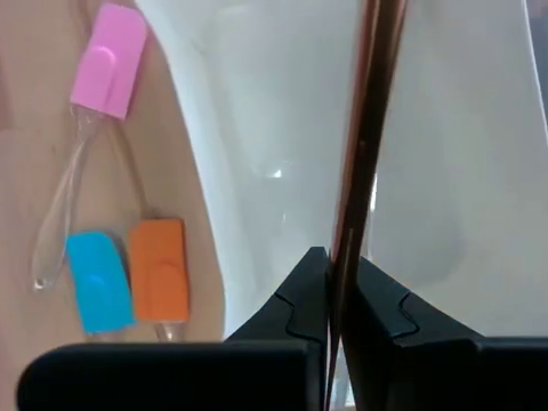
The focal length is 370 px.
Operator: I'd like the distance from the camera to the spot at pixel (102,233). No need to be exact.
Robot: Relative to the camera, the spot at pixel (102,233) sits at a depth of 222 millimeters.
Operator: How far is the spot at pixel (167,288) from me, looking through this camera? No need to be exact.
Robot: From where the picture was taken, the spot at pixel (167,288) is about 222 millimeters away.
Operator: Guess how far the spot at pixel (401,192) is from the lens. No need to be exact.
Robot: Along the camera's viewing axis, the spot at pixel (401,192) is 207 millimeters out.
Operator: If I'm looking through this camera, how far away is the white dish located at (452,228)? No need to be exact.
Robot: The range from the camera to the white dish located at (452,228) is 205 millimeters.
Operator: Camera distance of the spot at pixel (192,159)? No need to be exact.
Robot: The scene depth at the spot at pixel (192,159) is 219 millimeters.
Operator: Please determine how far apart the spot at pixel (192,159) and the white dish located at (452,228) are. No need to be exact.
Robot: Between the spot at pixel (192,159) and the white dish located at (452,228), the distance is 154 millimeters.
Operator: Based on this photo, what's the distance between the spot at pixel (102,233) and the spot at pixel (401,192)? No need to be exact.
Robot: The spot at pixel (102,233) and the spot at pixel (401,192) sit about 173 millimeters from each other.
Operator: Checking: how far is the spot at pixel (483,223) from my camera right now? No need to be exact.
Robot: Seen from the camera, the spot at pixel (483,223) lies at a depth of 204 millimeters.
